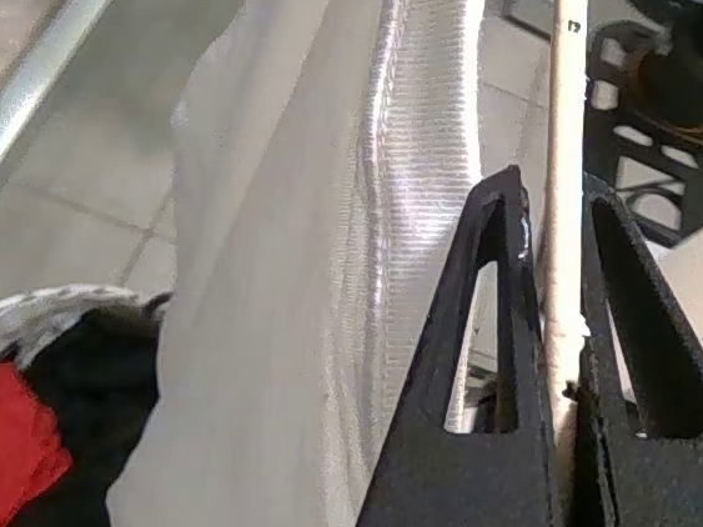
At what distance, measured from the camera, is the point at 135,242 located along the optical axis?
130.3cm

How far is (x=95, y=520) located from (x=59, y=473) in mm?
63

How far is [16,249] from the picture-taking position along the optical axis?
126.3 centimetres

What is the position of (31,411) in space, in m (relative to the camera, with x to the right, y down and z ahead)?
(-0.334, 0.156, 0.932)

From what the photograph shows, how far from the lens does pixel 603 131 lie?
2.065 feet

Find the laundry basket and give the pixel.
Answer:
(31, 309)

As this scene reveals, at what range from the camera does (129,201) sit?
1.33 m

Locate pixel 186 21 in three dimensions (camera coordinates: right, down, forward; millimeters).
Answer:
(-284, -426, 1476)

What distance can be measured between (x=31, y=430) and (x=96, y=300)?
154mm

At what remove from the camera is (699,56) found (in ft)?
1.90

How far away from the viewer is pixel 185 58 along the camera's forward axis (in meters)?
1.45

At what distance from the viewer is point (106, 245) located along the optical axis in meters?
1.29

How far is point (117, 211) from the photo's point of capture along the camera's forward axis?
51.79 inches
